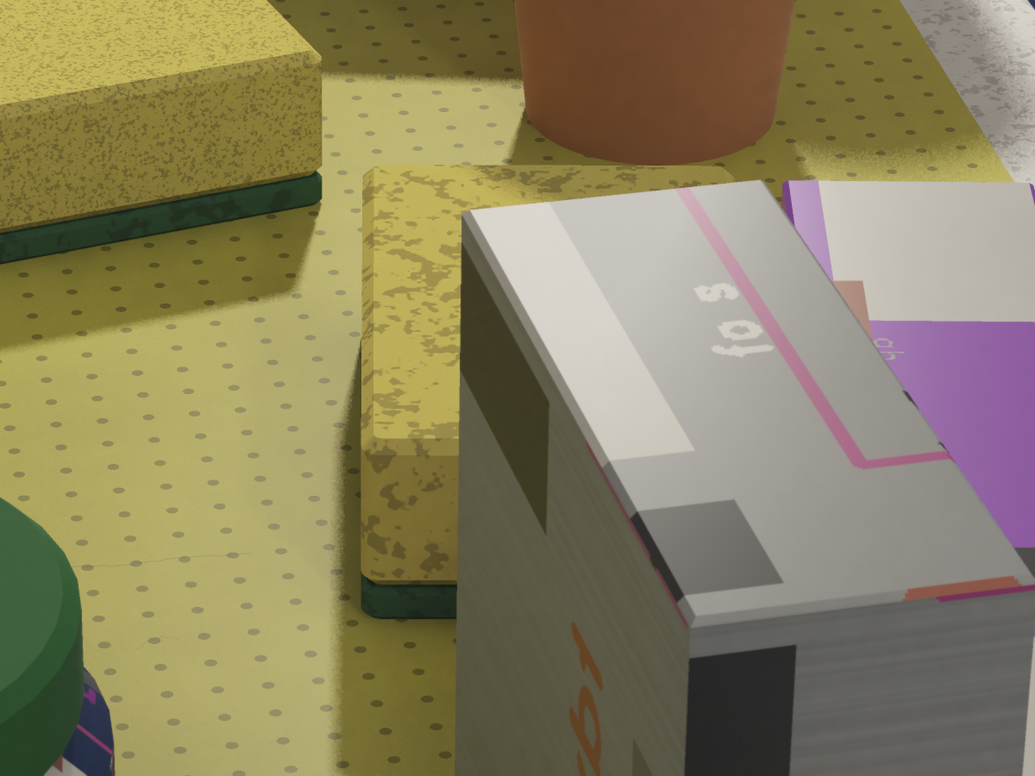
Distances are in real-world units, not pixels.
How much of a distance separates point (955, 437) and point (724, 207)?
0.106 meters

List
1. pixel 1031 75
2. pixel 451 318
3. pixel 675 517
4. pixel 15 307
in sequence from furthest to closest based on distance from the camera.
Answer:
pixel 1031 75, pixel 15 307, pixel 451 318, pixel 675 517

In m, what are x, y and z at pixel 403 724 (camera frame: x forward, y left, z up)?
(0.745, 0.018, -0.053)

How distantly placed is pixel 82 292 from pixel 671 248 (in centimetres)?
34.5

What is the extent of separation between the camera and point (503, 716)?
0.555m

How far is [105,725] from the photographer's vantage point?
1.772ft

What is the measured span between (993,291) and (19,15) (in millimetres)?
278

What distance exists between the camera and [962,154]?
3.037 ft

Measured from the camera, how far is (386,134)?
92.9 cm

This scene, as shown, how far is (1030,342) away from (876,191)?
5.0 cm

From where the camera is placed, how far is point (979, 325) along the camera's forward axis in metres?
0.672

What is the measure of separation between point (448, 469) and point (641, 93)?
17.1cm

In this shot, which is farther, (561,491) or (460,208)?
(460,208)

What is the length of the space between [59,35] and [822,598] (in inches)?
17.42

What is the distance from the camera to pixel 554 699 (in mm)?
529

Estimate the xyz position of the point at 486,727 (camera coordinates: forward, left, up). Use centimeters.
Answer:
(56.5, 0.4, -4.1)

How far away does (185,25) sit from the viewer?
0.896 metres

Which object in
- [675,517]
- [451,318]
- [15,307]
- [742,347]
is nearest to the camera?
[675,517]

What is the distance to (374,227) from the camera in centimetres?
82.1

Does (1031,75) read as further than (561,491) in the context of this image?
Yes

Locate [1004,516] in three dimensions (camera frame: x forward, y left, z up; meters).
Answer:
(0.626, -0.064, -0.017)

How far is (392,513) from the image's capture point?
0.762 meters
